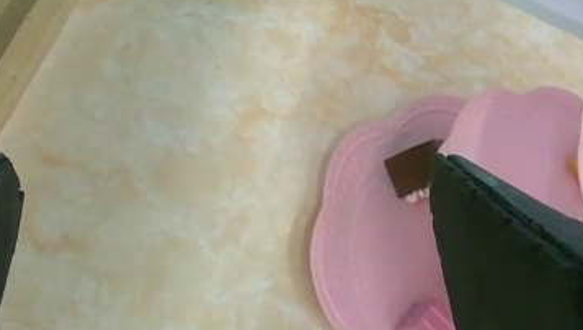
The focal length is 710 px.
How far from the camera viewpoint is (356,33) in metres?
0.606

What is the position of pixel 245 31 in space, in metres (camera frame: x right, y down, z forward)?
(-0.038, -0.109, 0.569)

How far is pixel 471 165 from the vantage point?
140mm

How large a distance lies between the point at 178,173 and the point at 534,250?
0.427m

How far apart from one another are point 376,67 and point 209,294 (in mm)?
238

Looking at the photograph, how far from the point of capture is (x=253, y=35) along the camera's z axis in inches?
22.46

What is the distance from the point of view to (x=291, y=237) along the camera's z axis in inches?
20.92

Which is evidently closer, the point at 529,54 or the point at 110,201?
the point at 110,201

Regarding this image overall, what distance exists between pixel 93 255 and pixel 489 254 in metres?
0.396

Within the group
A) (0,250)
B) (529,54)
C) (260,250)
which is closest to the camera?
(0,250)

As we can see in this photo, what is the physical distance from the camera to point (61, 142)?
49.2 centimetres

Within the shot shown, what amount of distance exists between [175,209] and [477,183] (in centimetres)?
39.6

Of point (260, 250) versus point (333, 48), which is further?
point (333, 48)

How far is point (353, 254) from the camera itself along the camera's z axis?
1.764ft

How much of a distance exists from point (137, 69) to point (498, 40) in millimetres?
334

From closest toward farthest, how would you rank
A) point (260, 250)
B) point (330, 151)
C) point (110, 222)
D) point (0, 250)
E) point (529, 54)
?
point (0, 250) < point (110, 222) < point (260, 250) < point (330, 151) < point (529, 54)

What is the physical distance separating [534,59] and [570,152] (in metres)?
0.182

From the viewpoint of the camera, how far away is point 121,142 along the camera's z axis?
0.507 meters

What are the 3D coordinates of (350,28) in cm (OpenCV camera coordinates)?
(4.9, -11.7, 60.4)

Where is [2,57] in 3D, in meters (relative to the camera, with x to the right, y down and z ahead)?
(-0.190, -0.069, 0.443)

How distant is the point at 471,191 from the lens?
130 millimetres

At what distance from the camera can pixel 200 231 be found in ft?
1.670

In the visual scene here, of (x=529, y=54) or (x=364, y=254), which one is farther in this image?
(x=529, y=54)
